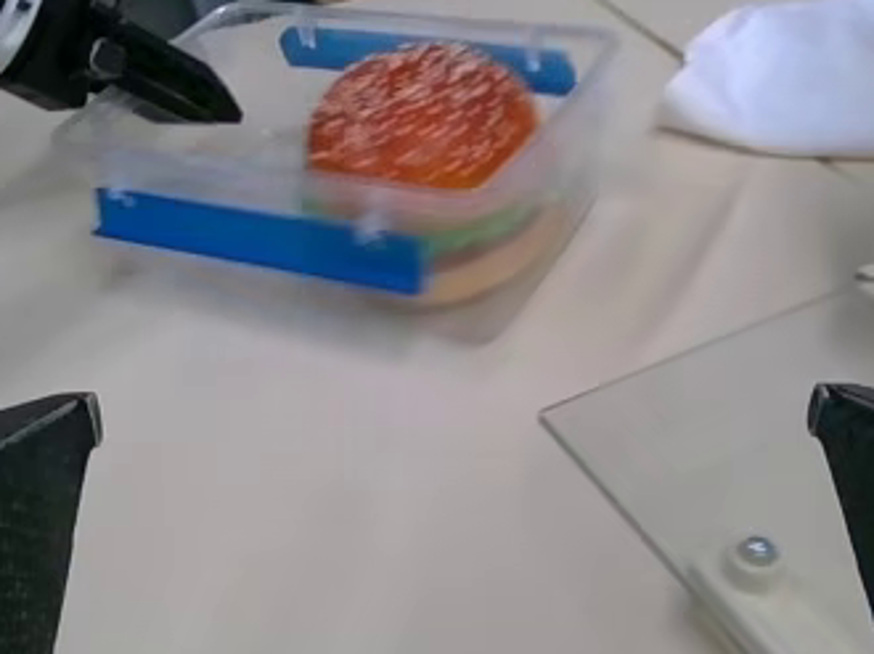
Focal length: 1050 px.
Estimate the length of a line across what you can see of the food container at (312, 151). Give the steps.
Real size ≈ 21.6 cm
Endpoints: (62, 132), (598, 174)
Size in pixels = √((598 - 62)² + (174 - 132)²) = 538 px
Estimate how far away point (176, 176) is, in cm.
37.4
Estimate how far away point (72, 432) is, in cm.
9.2
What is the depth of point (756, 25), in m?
0.49
